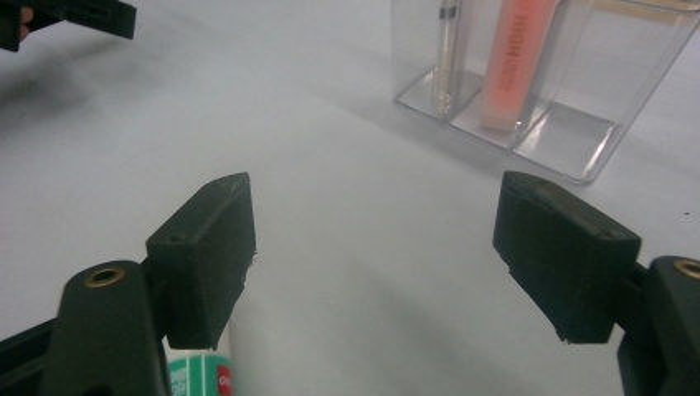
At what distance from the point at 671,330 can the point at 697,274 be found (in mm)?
16

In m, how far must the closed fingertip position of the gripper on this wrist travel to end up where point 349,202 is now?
0.08

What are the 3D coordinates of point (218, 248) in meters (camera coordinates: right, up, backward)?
(-0.028, -0.011, -0.076)

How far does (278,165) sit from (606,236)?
171mm

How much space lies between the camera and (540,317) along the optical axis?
144 mm

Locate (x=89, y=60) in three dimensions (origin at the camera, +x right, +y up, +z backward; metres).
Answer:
(-0.231, 0.123, -0.317)

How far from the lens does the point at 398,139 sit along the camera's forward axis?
0.22 meters

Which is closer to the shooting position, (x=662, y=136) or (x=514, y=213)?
(x=514, y=213)

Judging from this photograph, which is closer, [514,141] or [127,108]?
[514,141]

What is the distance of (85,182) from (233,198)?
0.19 m

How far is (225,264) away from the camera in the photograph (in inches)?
3.14

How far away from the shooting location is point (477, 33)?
176mm

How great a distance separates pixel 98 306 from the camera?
0.191ft

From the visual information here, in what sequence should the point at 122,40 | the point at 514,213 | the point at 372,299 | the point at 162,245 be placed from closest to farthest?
the point at 162,245, the point at 514,213, the point at 372,299, the point at 122,40

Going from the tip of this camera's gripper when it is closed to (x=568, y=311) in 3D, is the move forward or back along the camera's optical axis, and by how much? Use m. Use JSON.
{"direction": "back", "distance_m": 0.037}

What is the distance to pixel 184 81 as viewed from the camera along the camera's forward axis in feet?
0.92

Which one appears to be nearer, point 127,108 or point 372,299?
point 372,299

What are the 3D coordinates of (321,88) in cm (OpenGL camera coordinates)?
(-2.0, 7.8, -25.7)

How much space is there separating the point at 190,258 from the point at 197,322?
0.044ft

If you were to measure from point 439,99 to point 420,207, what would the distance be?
0.225 ft

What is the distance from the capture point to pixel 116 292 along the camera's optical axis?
0.200ft

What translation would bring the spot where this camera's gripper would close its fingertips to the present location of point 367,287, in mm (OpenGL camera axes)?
(-1, -33, -46)

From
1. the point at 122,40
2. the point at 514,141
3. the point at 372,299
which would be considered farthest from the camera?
the point at 122,40

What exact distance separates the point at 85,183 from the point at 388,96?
198 millimetres

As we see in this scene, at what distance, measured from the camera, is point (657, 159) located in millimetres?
189

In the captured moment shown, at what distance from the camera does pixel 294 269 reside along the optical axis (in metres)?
0.17

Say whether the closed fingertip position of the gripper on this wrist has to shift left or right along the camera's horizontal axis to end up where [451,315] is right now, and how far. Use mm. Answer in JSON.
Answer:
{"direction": "right", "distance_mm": 33}
